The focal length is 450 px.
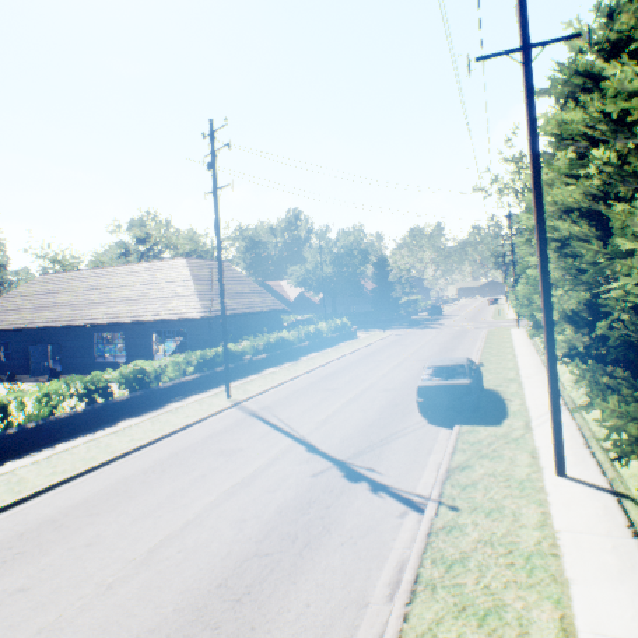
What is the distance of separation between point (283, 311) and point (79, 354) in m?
14.9

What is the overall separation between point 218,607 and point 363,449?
20.6ft

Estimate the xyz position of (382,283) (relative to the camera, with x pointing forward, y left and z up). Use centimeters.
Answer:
(6248, -907, 520)

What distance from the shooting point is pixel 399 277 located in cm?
6940

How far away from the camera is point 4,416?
14.3 metres

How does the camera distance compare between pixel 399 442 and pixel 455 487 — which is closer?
pixel 455 487

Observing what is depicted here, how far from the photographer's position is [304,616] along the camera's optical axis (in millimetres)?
6122

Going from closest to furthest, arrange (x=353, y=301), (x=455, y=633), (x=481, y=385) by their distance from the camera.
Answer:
(x=455, y=633) → (x=481, y=385) → (x=353, y=301)

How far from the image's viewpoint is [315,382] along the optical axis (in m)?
22.1

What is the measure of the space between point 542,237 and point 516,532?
5.56m

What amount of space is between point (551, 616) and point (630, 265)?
4931 millimetres

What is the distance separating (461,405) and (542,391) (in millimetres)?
4787

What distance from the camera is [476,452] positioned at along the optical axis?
10985mm

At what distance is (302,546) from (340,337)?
1298 inches

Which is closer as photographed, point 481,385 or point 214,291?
point 481,385

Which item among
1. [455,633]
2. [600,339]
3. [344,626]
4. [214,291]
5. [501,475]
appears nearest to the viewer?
[455,633]

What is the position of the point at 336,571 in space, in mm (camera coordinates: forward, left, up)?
(7008, -280, -3745)

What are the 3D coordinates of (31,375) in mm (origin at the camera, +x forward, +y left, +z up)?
(31762, 19680, -3755)

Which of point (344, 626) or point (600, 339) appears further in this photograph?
point (600, 339)

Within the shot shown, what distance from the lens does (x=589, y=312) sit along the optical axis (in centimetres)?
1105

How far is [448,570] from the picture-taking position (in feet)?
21.7

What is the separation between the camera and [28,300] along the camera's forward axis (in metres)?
36.3

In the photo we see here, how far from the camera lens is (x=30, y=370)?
109ft
